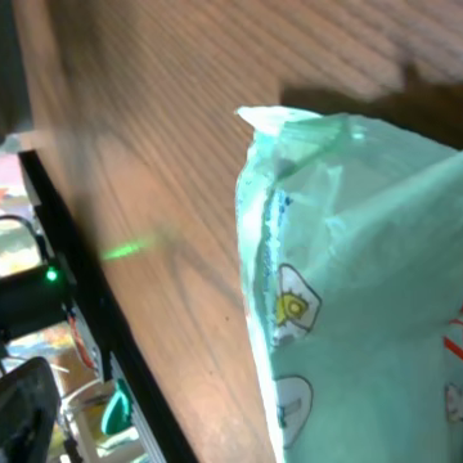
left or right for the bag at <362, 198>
Right.
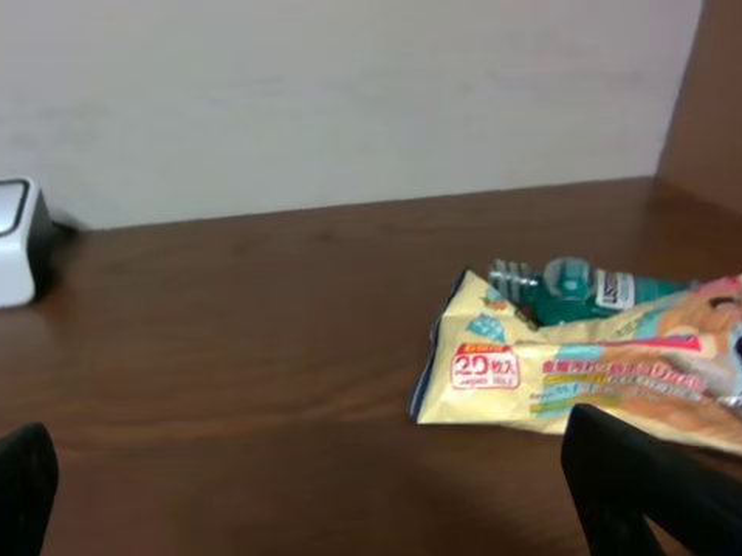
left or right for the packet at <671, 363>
Right.
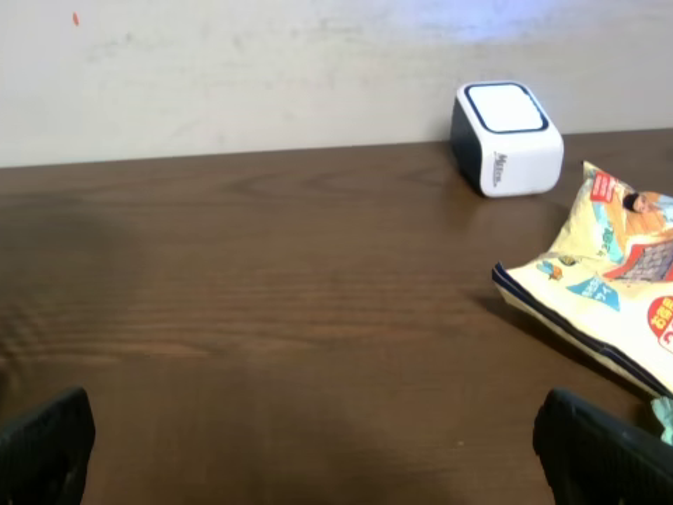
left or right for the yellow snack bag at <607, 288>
Right.
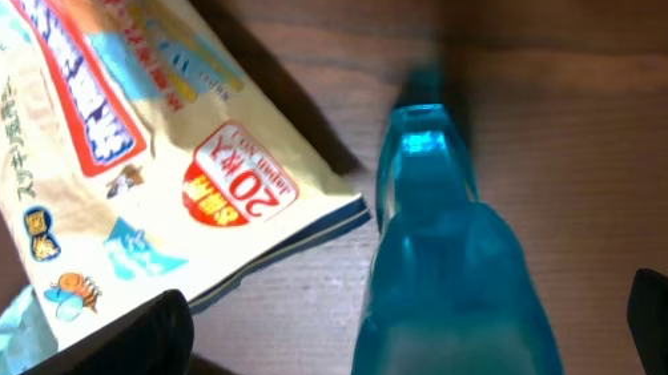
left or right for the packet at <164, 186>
Left.
